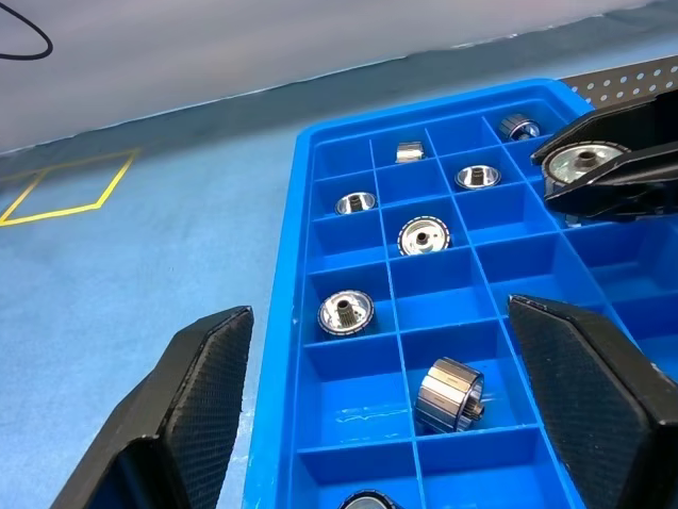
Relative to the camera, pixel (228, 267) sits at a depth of 34.4 cm.
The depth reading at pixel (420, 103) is 35.1 cm.
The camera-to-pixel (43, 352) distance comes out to 31.3 cm.
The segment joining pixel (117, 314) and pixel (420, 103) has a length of 29.9 cm.
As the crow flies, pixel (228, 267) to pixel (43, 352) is 15.0 cm.
